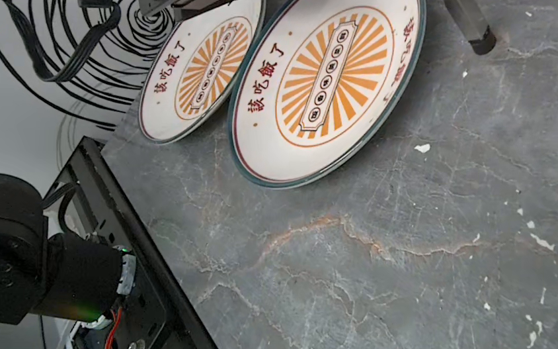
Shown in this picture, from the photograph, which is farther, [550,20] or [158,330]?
[158,330]

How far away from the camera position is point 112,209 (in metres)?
0.547

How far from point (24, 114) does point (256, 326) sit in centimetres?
51.1

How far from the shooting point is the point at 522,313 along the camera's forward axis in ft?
0.625

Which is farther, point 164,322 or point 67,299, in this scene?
point 67,299

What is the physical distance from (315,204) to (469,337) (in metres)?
0.150

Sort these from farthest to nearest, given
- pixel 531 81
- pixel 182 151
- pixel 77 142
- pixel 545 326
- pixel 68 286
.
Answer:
pixel 77 142 > pixel 182 151 > pixel 68 286 > pixel 531 81 > pixel 545 326

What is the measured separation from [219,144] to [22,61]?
0.347 meters

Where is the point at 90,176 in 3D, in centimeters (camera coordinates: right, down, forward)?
(-22.6, 0.1, 65.5)

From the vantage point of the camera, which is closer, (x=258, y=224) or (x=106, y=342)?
(x=258, y=224)

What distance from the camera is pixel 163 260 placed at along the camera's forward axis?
0.452m

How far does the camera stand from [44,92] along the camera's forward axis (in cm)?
69.2

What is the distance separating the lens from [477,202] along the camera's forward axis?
229 mm

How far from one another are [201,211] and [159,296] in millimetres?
74

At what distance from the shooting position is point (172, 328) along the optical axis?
1.279 ft

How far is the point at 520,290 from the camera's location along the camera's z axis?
0.195m

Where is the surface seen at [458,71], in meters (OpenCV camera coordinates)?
(0.118, -0.064, 0.274)

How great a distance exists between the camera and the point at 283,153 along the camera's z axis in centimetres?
36.6

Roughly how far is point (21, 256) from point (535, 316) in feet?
1.173

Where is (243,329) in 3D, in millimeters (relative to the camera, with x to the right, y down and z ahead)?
(-21, 102, 333)

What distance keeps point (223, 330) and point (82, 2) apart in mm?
223

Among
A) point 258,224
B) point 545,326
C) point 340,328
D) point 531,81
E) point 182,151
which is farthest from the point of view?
point 182,151

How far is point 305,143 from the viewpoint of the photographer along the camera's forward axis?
35.5cm
